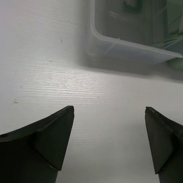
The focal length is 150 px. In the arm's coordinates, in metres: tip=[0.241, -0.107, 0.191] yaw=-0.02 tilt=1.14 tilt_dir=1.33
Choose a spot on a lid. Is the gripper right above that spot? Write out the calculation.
Lid: at (136, 38)
Spot straight below the gripper: (75, 116)
Offset right in the picture ≈ 0.146 m
Offset up in the picture ≈ 0.209 m
Picture right, in the arm's axes = (cos(yaw), sin(yaw)) = (cos(-0.02), sin(-0.02)) = (1.000, -0.020)
Picture up, in the arm's axes = (-sin(yaw), cos(yaw)) = (0.020, 1.000)
Move = offset right * picture right + offset up * picture up = 0.146 * (1.000, -0.020) + 0.209 * (0.020, 1.000) = (0.150, 0.206) m
Goal = tip + move = (0.241, -0.107) + (0.150, 0.206) = (0.391, 0.099) m
Length of the move = sqrt(0.150^2 + 0.206^2) = 0.255 m
Lined up (within 0.02 m)? 0.255 >= 0.02, so no
